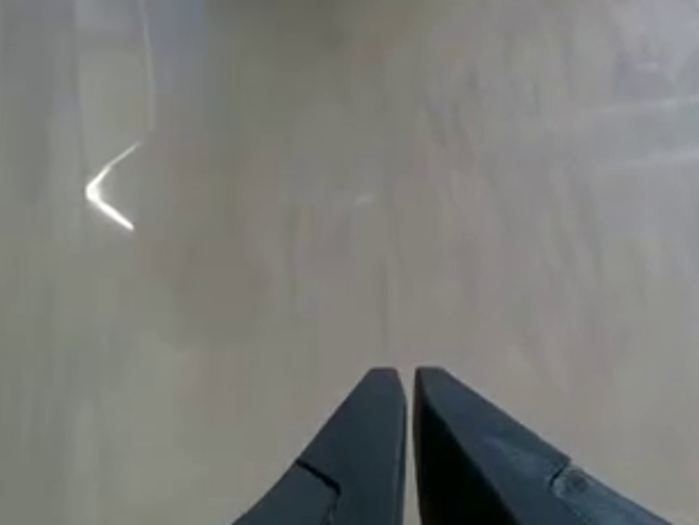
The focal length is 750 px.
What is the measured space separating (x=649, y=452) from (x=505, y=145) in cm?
8.9

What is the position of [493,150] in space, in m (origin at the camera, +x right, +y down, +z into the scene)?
(0.040, -0.031, 0.207)

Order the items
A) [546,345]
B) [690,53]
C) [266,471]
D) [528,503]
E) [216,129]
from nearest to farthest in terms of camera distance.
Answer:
[528,503] → [266,471] → [546,345] → [216,129] → [690,53]

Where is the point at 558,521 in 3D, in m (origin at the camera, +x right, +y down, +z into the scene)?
(0.018, 0.022, 0.063)

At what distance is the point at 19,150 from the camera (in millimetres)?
192

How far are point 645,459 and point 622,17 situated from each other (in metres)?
0.145

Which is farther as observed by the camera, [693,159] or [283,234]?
[693,159]

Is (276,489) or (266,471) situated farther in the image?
(266,471)

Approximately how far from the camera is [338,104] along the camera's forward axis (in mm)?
210

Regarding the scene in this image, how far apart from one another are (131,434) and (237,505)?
0.089 feet

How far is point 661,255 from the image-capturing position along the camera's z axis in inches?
7.63

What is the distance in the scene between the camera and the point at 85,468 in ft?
0.502

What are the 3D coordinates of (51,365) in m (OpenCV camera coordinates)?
(-0.065, 0.023, 0.163)

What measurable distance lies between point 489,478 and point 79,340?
121mm

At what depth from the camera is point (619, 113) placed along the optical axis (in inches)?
8.59

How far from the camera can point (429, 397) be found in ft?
0.304

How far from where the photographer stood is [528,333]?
17.9cm

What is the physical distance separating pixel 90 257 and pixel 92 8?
0.281 feet

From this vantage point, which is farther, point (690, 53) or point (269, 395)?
point (690, 53)

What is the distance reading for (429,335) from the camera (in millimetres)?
176

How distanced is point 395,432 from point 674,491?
10.9 cm

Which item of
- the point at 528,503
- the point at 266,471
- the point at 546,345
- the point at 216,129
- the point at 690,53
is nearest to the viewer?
the point at 528,503

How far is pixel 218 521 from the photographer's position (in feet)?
0.494
